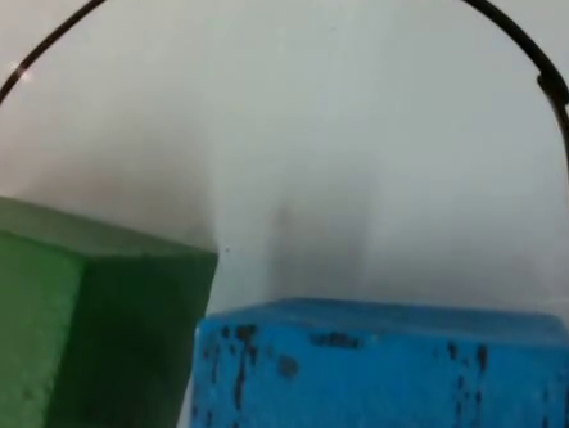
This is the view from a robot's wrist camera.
[request] How far is point [546, 163] from where the picture was taken, in inches? Leave out the unit.
[reply] 5.6
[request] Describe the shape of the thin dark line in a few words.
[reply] a curved arc
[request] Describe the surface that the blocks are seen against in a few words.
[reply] plain whitish surface
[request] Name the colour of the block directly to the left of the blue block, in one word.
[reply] Green
[request] How far back from the lens is the blue cube located at [385, 420], in inches? Leave out the unit.
[reply] 3.8
